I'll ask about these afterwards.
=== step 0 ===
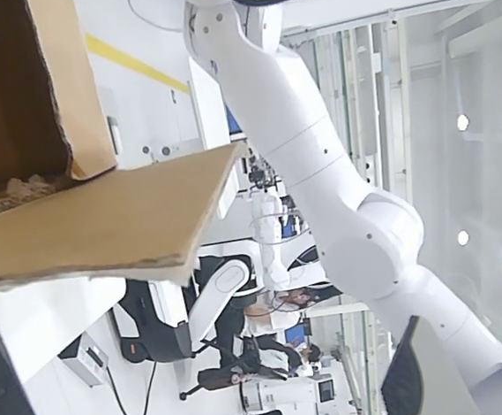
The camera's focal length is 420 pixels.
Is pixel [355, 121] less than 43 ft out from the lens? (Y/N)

Y.

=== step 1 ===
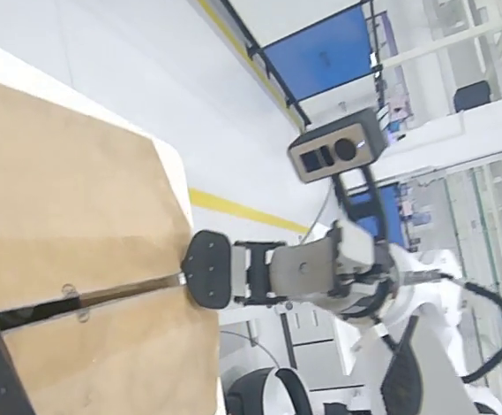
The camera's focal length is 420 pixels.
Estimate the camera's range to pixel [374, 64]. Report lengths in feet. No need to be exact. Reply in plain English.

I'd say 15 ft.

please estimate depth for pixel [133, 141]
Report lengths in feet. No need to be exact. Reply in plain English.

1 ft from the camera.

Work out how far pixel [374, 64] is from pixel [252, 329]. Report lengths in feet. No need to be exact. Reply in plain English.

Close to 11 ft.

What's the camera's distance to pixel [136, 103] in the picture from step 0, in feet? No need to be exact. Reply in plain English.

10 ft.

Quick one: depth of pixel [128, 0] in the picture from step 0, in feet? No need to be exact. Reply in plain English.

That's 11 ft.

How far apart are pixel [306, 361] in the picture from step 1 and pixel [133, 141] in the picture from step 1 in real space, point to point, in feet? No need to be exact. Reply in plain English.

My estimate is 10 ft.

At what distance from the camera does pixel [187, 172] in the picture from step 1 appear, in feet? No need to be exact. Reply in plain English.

About 8 ft from the camera.

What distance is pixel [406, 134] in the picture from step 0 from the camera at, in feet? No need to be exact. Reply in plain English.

It's about 22 ft away.

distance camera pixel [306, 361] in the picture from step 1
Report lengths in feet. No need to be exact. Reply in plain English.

Roughly 10 ft from the viewpoint.

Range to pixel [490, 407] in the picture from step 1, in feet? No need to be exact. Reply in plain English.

Close to 5 ft.

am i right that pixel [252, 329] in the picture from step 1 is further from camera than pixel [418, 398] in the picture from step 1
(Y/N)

Y.

